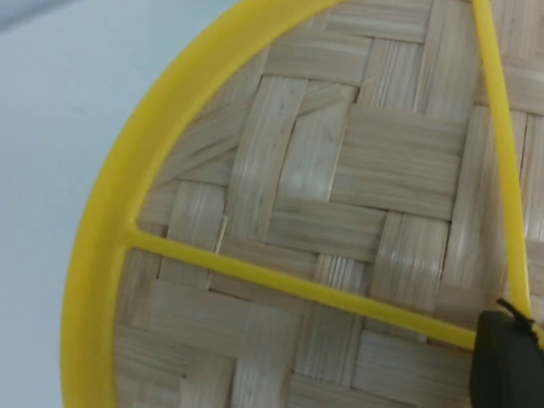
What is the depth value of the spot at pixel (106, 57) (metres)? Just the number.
0.475
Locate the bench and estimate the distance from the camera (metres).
not in the image
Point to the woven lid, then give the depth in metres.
(356, 198), 0.125 m
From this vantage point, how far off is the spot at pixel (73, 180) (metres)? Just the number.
0.462
